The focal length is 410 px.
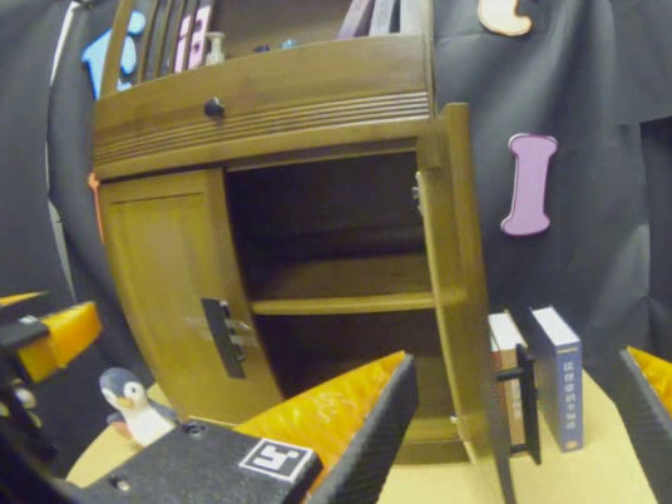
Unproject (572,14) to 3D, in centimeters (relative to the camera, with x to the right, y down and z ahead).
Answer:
(64.1, -82.7, 84.8)

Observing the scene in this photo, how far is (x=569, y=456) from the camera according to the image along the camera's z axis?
0.529 meters

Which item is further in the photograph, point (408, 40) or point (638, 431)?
point (408, 40)

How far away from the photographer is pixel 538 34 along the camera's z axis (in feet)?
2.932

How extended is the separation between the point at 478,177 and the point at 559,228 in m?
0.296

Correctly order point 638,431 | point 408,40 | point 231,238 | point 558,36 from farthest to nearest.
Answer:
1. point 558,36
2. point 231,238
3. point 408,40
4. point 638,431

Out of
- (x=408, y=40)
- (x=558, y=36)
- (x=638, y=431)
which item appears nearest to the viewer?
(x=638, y=431)

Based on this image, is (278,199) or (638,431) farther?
(278,199)

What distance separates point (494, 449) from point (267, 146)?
45.4cm

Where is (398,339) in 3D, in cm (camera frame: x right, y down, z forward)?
(13.3, 23.0, 91.5)

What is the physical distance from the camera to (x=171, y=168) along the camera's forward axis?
56.1 centimetres

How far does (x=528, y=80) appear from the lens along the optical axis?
36.18 inches

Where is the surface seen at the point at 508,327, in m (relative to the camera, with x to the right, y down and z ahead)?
(0.270, 0.147, 0.597)

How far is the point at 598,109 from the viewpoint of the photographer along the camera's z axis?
90.2 centimetres

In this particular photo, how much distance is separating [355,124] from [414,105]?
0.077 meters

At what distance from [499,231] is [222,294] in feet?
2.519

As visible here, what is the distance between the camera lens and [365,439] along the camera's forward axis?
0.341 feet

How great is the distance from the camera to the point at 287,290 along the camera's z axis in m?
0.657

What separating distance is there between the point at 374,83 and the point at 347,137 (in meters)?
0.083

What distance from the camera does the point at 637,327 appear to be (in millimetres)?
956

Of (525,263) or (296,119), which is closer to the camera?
(296,119)

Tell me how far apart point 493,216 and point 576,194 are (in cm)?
26.0

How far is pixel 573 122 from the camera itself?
0.927 meters
